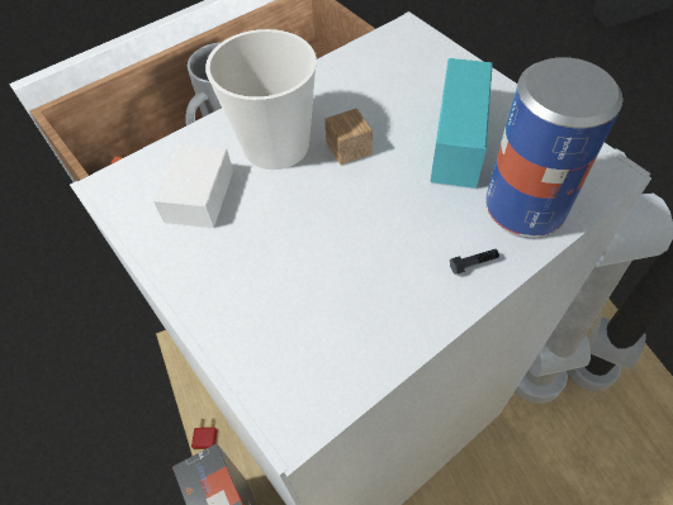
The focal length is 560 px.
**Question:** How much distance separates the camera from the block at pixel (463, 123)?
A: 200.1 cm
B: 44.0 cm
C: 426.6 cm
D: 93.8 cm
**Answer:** B: 44.0 cm

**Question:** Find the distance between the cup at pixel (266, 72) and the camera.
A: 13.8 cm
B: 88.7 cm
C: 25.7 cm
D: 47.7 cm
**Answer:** D: 47.7 cm

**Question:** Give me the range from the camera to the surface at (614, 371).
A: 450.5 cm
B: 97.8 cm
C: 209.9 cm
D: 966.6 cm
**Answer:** B: 97.8 cm

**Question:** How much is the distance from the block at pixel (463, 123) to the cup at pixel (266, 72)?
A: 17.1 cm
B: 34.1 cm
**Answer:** A: 17.1 cm

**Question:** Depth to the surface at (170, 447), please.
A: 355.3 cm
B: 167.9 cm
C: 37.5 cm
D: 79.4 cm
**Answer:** B: 167.9 cm

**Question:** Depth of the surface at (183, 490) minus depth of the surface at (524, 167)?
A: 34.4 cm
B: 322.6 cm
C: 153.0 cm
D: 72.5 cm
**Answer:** A: 34.4 cm

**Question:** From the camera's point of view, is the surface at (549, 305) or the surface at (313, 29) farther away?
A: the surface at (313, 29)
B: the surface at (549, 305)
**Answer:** A: the surface at (313, 29)

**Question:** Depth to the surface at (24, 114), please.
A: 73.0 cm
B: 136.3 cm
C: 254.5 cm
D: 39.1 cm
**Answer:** C: 254.5 cm

